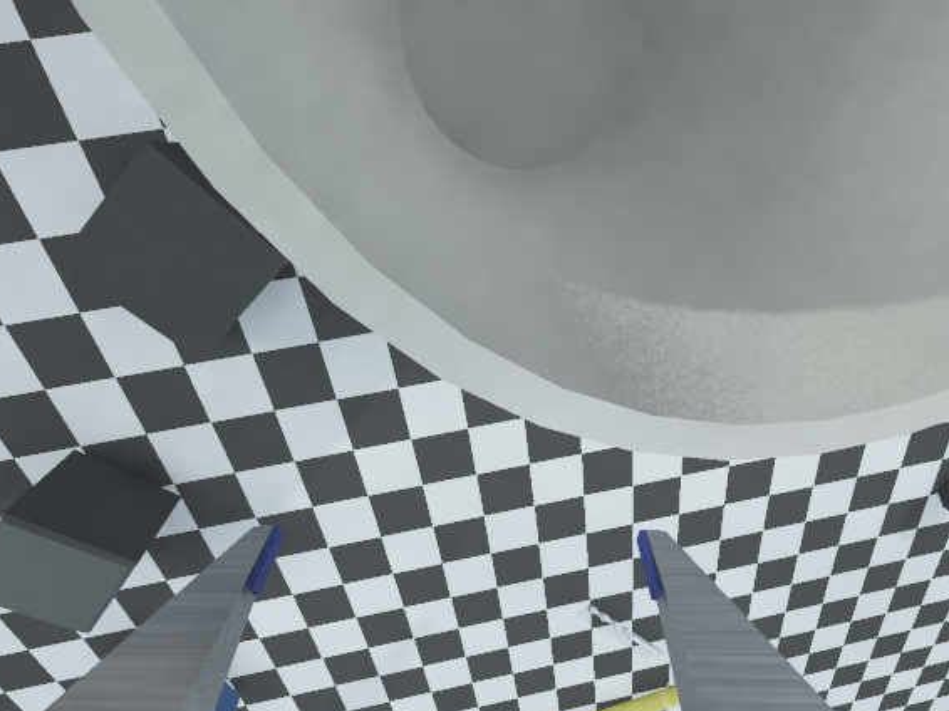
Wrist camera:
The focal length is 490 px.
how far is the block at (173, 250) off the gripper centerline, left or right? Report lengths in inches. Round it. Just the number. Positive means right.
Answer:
-2
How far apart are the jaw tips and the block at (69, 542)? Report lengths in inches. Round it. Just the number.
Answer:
4
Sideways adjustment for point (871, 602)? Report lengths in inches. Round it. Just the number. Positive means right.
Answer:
+7
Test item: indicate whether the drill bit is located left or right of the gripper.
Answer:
right
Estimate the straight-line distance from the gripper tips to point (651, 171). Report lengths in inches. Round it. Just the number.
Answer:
4
